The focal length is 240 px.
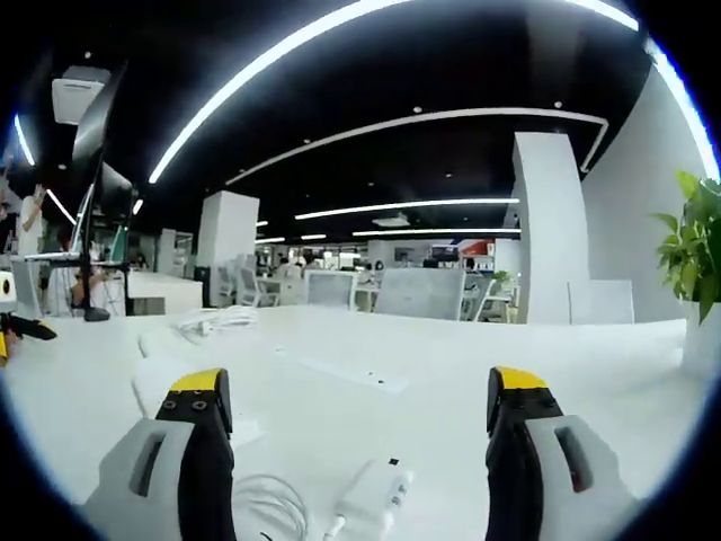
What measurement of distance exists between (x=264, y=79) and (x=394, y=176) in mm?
2549

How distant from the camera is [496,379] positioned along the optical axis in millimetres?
86

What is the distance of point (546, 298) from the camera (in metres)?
1.90

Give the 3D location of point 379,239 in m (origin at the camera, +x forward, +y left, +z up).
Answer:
(4.717, -0.391, 0.591)

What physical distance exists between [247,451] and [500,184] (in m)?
4.24

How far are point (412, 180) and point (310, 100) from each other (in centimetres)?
221.9

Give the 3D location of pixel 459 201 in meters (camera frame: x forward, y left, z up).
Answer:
(3.913, -1.792, 1.224)

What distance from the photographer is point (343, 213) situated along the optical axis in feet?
15.89

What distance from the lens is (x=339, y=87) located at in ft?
6.38

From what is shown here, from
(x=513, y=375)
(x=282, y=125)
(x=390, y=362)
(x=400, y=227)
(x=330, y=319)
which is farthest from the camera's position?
(x=400, y=227)

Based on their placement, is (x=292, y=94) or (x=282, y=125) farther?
(x=282, y=125)

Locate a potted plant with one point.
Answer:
(695,254)

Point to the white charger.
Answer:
[370, 491]

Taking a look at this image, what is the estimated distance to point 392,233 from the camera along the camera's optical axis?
4622mm

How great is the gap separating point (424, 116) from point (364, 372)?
8.994 ft

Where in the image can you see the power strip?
(154, 378)

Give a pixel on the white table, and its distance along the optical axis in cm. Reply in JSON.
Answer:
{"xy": [451, 372], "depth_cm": 35.3}

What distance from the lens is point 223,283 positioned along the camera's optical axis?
12.856 feet

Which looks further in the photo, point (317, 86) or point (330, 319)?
point (317, 86)

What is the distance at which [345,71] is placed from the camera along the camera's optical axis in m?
1.72

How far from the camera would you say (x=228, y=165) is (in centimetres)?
339.3
